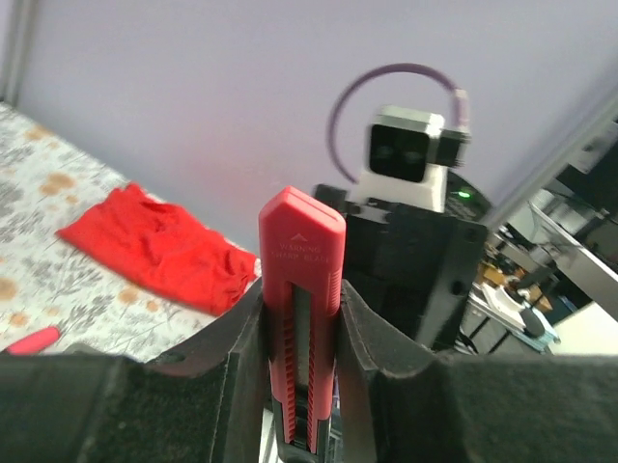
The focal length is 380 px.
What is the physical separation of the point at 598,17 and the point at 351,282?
0.738 metres

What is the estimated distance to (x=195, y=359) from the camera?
0.070 metres

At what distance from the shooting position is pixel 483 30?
66.7 cm

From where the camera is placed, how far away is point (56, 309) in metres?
0.508

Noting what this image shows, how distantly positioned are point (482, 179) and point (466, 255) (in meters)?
0.659

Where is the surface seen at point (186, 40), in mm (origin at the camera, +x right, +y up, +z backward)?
(-242, 382, -724)

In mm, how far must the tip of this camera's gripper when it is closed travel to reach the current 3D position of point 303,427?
68

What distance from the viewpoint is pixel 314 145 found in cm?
79.5

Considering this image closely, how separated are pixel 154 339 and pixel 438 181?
18.84 inches

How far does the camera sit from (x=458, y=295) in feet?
0.689

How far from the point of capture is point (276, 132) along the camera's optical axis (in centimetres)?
79.0

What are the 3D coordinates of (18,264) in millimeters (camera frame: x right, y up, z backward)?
(-415, -40, -527)

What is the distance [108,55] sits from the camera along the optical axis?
2.463 feet

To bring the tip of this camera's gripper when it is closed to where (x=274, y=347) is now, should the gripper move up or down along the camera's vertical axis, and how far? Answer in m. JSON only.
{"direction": "down", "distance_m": 0.019}

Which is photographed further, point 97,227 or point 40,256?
point 97,227

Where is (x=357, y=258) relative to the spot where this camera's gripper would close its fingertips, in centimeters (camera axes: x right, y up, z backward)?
(3.5, 0.3, -10.7)

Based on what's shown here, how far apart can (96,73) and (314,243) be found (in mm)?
875

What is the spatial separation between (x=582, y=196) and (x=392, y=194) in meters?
0.802

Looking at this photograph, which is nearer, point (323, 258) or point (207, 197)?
point (323, 258)

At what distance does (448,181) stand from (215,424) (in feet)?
0.918

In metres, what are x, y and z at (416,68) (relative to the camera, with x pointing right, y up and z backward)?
(0.199, 0.316, -0.704)

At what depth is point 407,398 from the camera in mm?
44

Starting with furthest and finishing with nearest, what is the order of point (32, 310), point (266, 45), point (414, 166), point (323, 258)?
point (266, 45), point (32, 310), point (414, 166), point (323, 258)

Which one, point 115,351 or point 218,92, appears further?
point 218,92

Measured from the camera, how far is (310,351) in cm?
12.7

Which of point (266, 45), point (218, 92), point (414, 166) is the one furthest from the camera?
point (218, 92)

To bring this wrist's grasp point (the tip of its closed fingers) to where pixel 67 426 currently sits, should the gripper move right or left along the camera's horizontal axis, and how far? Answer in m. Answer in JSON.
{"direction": "left", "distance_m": 0.016}
